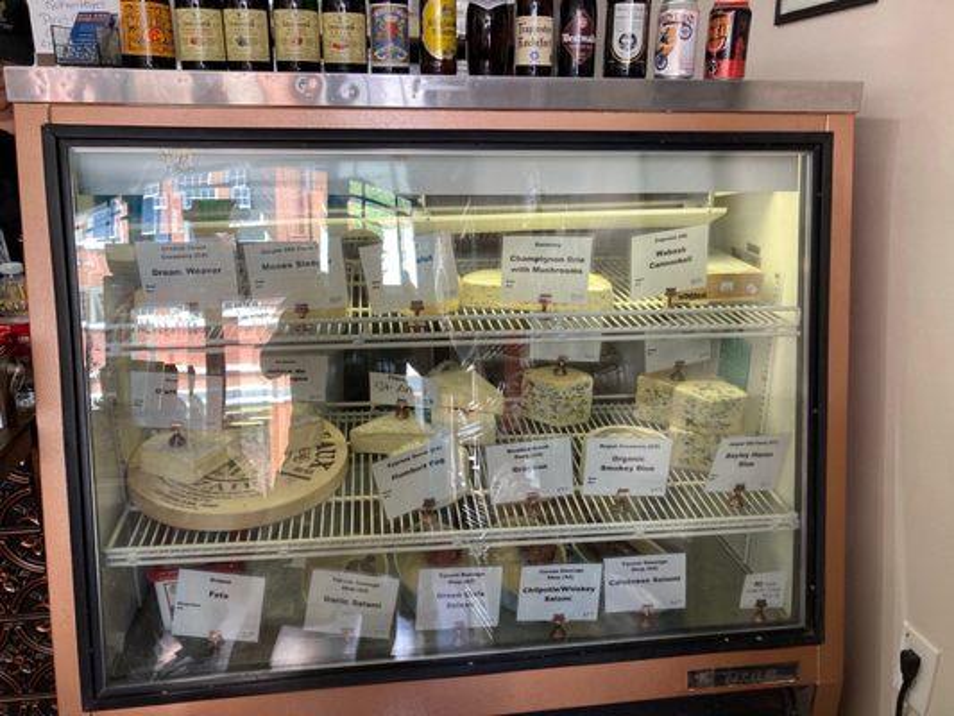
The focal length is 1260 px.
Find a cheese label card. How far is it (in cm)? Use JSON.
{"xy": [188, 272], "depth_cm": 180.7}
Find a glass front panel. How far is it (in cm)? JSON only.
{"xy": [439, 398], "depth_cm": 201.5}
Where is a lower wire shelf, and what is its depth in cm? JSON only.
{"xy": [464, 516], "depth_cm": 194.8}
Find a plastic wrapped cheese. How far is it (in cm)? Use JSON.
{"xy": [493, 294], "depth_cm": 194.1}
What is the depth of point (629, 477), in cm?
195.3
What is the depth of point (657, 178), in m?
1.839
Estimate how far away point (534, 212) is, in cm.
189.9
